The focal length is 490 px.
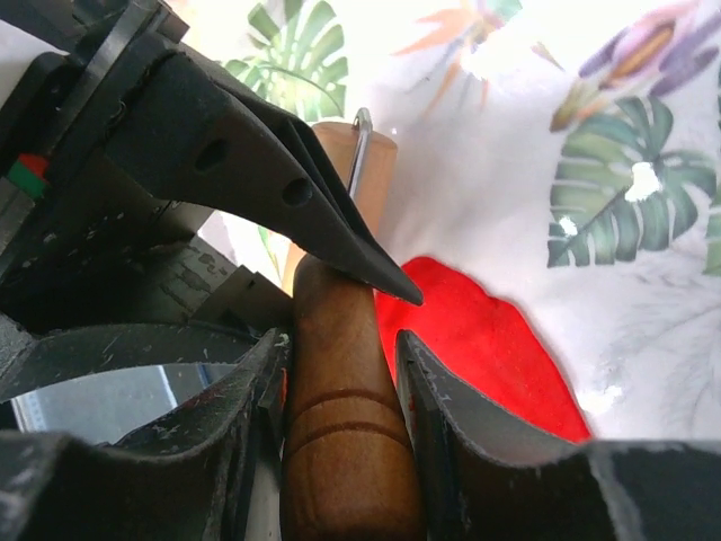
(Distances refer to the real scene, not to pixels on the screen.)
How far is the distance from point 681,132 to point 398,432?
0.500ft

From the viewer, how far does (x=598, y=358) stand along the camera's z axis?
20.0cm

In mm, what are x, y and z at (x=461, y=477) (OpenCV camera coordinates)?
(13, 27, 62)

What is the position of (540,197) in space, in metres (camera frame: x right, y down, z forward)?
(0.076, -0.031, 0.206)

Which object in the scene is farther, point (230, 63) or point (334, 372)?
point (230, 63)

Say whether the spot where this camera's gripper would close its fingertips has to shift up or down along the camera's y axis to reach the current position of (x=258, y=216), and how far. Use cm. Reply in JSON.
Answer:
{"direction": "up", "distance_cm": 3.4}

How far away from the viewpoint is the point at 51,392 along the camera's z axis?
1.984ft

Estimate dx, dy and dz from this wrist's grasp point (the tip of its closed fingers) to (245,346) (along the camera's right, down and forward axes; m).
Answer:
(-0.031, 0.002, -0.001)

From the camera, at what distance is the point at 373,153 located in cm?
18.4

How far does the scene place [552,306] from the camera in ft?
0.683

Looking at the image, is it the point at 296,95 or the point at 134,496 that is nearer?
the point at 134,496

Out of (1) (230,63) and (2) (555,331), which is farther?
(1) (230,63)

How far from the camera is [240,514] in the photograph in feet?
0.236

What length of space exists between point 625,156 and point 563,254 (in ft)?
0.145

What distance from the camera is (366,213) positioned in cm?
19.5

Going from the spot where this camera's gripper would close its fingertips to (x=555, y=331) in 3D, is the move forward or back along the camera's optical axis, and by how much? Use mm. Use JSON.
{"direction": "forward", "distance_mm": 60}

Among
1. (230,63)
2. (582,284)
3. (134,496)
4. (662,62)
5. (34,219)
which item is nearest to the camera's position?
(134,496)

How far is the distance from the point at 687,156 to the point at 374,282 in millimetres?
122

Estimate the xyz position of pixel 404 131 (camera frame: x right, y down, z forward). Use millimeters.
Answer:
(22, -69, 243)

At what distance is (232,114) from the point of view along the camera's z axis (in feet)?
0.280

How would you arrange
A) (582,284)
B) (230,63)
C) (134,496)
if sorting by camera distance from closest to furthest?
(134,496)
(582,284)
(230,63)

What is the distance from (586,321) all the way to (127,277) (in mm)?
172

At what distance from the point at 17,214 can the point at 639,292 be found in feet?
0.650

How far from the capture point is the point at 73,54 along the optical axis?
8.5 cm

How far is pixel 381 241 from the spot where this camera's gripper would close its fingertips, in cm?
11.7

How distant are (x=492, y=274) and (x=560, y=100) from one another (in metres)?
0.078

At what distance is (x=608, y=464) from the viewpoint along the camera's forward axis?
33 mm
